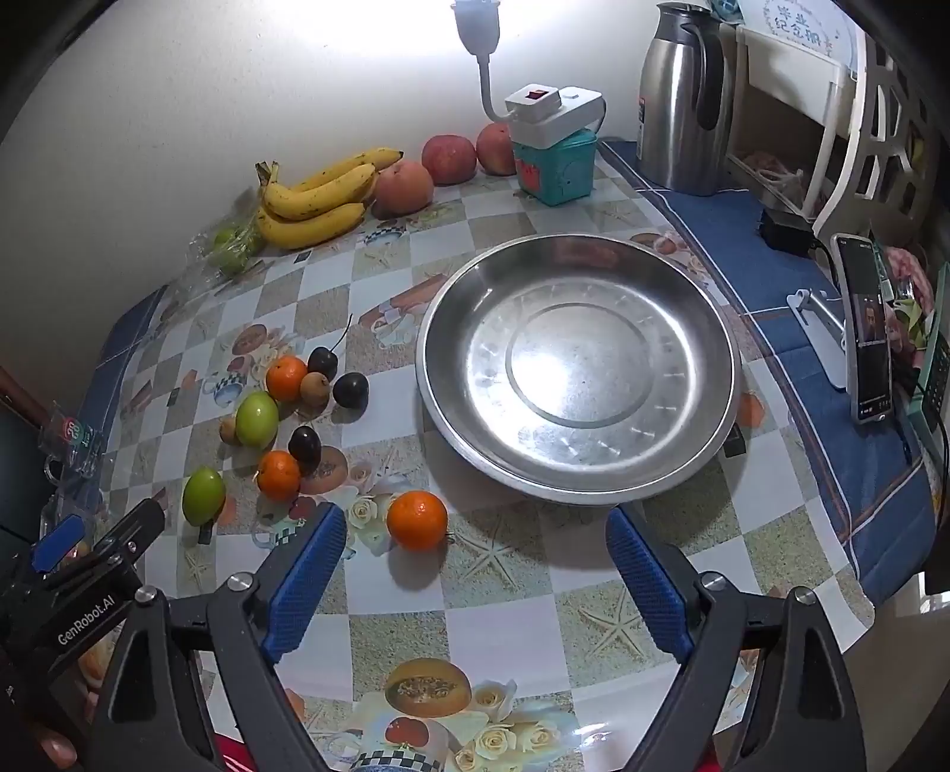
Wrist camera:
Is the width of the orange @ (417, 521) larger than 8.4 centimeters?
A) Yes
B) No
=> B
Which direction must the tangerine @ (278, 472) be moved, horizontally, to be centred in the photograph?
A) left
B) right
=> B
